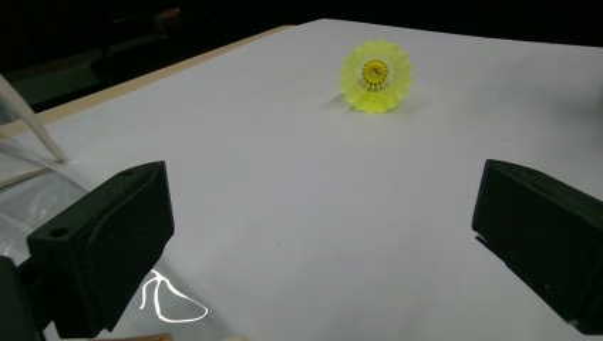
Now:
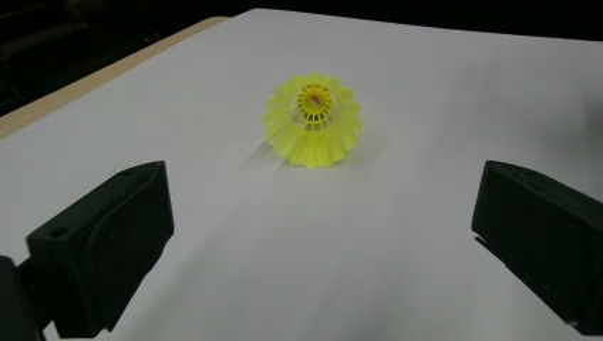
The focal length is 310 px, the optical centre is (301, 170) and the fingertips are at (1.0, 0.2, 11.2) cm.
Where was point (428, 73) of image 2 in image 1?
[469, 64]
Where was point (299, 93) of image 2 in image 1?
[365, 62]
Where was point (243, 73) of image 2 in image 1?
[314, 58]
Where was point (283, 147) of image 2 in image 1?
[350, 97]
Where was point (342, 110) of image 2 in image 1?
[397, 73]
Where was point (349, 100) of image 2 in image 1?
[404, 63]
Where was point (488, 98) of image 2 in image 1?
[518, 82]
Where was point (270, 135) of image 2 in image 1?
[344, 86]
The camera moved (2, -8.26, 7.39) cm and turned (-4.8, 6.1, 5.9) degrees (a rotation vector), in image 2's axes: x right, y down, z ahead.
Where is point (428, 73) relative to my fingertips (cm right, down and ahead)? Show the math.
In image 1: (469, 64)
Lens distortion: small
Corrected for the turn = (469, 64) rotated by (4.8, -6.1, -5.9) degrees = (421, 25)
Parallax in y = 25 - 73 = -48 px
Pixels from centre = 25 - 170 = -145 px
Depth = (focal length × move down - pixels from centre × move ahead) / parallax = (310 × (-8.26) - (-145) × 7.39) / (-48) = (-2560.6 - (-1071.55)) / (-48) = -1489.05 / (-48) = 31.0 cm
Right of the camera = (x - centre x) × depth / focal length = (428 - 301) × 31.0 / 310 = 12.7 cm
Down from the camera = (y - centre y) × depth / focal length = (73 - 170) × 31.0 / 310 = -9.7 cm
Offset = (right, down, depth) - fingertips = (12.7, -9.7, 31.0) - (1.0, 0.2, 11.2) = (11.7, -9.9, 19.8) cm
Between the fingers? no
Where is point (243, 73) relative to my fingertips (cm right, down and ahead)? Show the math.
In image 1: (314, 58)
Lens distortion: small
Corrected for the turn = (314, 58) rotated by (4.8, -6.1, -5.9) degrees = (267, 28)
Parallax in y = 28 - 73 = -45 px
Pixels from centre = 28 - 170 = -142 px
Depth = (focal length × move down - pixels from centre × move ahead) / parallax = (310 × (-8.26) - (-142) × 7.39) / (-45) = (-2560.6 - (-1049.38)) / (-45) = -1511.22 / (-45) = 33.6 cm
Right of the camera = (x - centre x) × depth / focal length = (243 - 301) × 33.6 / 310 = -6.3 cm
Down from the camera = (y - centre y) × depth / focal length = (73 - 170) × 33.6 / 310 = -10.5 cm
Offset = (right, down, depth) - fingertips = (-6.3, -10.5, 33.6) - (1.0, 0.2, 11.2) = (-7.3, -10.7, 22.4) cm
Between the fingers? no
